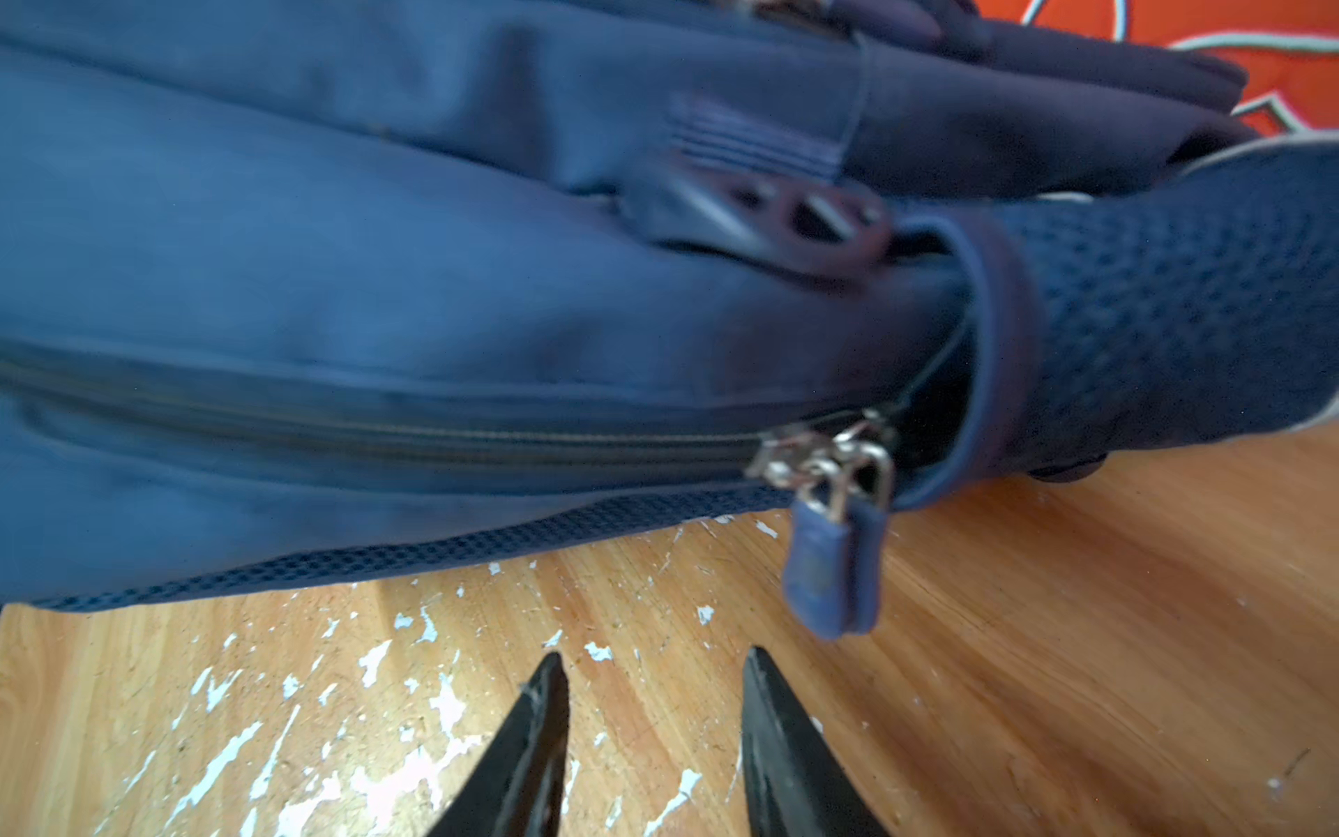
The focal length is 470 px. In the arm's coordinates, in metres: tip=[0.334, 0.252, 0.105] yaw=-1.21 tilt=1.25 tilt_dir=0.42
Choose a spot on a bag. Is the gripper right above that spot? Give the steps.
Bag: pixel (467, 283)
Spot straight below the gripper: (700, 759)
Error right in the picture: about -0.010 m
Error up in the picture: about 0.024 m
Picture right, in the arm's axes = (cos(yaw), sin(yaw)) = (cos(-1.21), sin(-1.21)) = (0.353, -0.936)
Picture up, in the arm's axes = (-sin(yaw), cos(yaw)) = (0.936, 0.353)
Move = error right * picture right + error up * picture up = -0.010 * (0.353, -0.936) + 0.024 * (0.936, 0.353) = (0.019, 0.018) m
New position = tip + move = (0.334, 0.252) + (0.019, 0.018) = (0.353, 0.270) m
Distance to move = sqrt(0.019^2 + 0.018^2) = 0.026 m
Lined up (within 0.02 m)? 0.026 >= 0.02, so no
